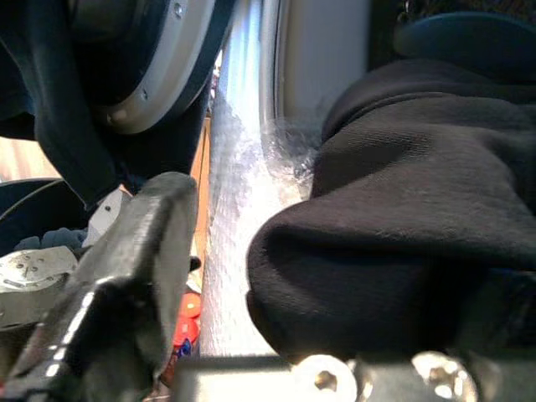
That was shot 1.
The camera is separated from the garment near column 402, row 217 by 0.07 meters.
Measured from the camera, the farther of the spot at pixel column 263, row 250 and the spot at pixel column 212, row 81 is the spot at pixel column 212, row 81.
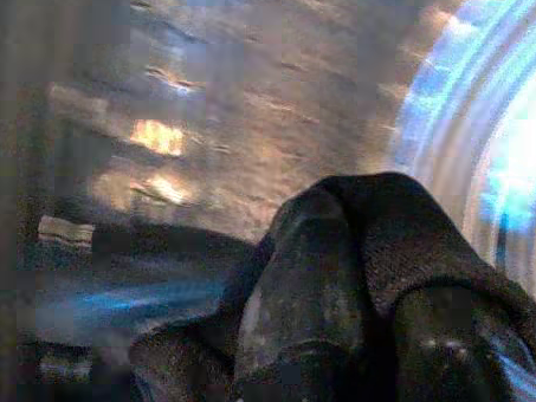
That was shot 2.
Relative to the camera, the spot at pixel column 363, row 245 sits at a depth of 0.07 meters.
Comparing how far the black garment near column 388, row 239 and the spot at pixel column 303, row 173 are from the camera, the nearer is the black garment near column 388, row 239.
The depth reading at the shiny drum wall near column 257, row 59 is 0.37 meters.
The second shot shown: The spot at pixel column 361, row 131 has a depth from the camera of 0.42 meters.
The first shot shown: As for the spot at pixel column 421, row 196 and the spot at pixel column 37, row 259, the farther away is the spot at pixel column 37, row 259.
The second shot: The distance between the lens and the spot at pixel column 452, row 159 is 0.43 meters.
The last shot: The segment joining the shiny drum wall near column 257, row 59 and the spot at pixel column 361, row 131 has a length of 0.11 meters.
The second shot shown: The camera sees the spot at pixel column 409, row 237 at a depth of 0.07 meters.
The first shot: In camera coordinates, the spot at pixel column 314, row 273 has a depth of 0.07 meters.
